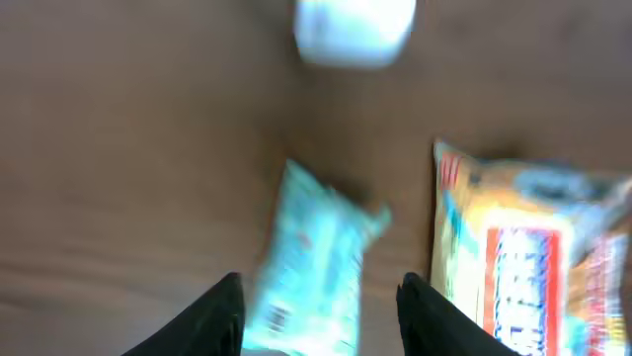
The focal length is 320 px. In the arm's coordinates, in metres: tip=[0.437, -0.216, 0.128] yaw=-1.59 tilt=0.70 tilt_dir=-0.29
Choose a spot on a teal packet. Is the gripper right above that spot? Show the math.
Teal packet: at (303, 308)
Where the gripper would land: (278, 269)
Offset right in the image ~ 0.014 m
Offset up in the image ~ -0.021 m
Image right, in the arm's axes = (cos(yaw), sin(yaw)) = (cos(-1.59), sin(-1.59)) = (-0.019, -1.000)
Image up, in the arm's axes = (-sin(yaw), cos(yaw)) = (1.000, -0.019)
Move = offset right * image right + offset up * image up = 0.014 * (-0.019, -1.000) + (-0.021) * (1.000, -0.019) = (-0.021, -0.014) m
Goal = tip + move = (0.437, -0.216) + (-0.021, -0.014) = (0.416, -0.230) m
Distance to move = sqrt((-0.021)**2 + (-0.014)**2) = 0.025 m
Lined up (within 0.02 m)? 0.025 >= 0.02, so no
